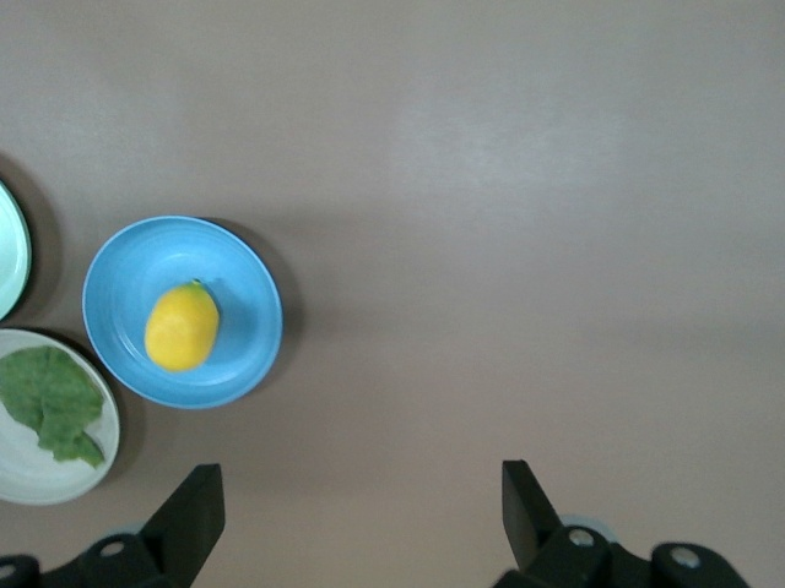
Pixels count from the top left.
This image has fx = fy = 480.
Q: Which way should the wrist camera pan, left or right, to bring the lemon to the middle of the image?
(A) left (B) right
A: (A)
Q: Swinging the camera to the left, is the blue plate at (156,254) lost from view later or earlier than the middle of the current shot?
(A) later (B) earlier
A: (A)
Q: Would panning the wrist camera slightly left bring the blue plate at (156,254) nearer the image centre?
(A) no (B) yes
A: (B)
